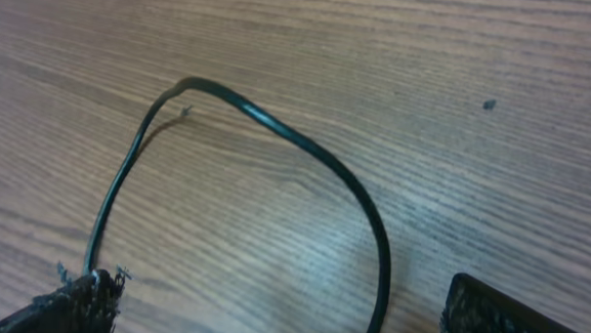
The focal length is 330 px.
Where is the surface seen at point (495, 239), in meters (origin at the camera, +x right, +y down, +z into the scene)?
(0.095, 0.035, 0.161)

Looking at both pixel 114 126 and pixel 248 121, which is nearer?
pixel 248 121

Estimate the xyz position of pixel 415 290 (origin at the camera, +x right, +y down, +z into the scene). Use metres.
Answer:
(0.058, 0.060, 0.161)

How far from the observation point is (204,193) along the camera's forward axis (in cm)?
20.4

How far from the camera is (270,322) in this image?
0.562 feet

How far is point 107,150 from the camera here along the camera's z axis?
0.763 feet

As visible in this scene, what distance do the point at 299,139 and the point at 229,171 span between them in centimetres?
4.7

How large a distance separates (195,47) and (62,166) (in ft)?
0.426

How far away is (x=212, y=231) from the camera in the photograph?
0.195 metres

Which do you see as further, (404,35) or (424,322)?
(404,35)

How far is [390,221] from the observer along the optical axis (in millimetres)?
174

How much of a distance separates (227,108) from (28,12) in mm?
252

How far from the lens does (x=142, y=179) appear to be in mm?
217

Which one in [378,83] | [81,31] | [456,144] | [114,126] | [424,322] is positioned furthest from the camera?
[81,31]

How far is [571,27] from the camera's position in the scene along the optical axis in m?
0.185

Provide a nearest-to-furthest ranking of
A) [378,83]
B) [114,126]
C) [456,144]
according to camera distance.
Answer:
[456,144]
[378,83]
[114,126]

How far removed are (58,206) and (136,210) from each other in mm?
65

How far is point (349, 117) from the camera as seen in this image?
19.8 centimetres

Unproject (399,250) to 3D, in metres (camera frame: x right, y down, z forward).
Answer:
(0.053, 0.042, 0.169)

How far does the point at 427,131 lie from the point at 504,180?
0.146 feet

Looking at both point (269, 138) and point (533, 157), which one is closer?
point (533, 157)

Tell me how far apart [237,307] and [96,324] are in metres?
0.106

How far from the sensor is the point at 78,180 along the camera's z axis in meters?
0.230
